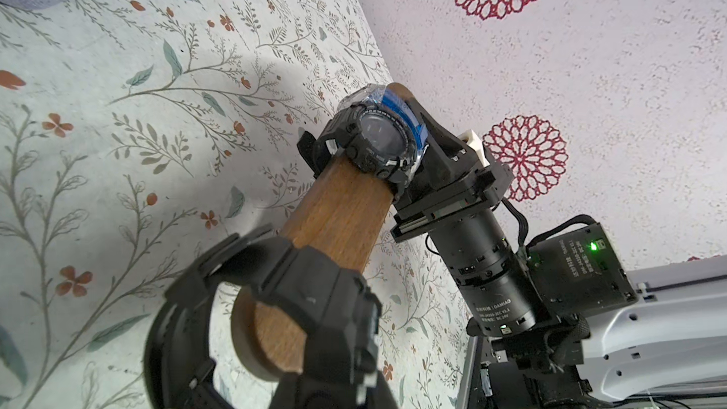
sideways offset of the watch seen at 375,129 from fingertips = Right 0.022 metres.
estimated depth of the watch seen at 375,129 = 0.221 metres.
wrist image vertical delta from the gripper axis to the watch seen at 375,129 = Up 0.025 metres.
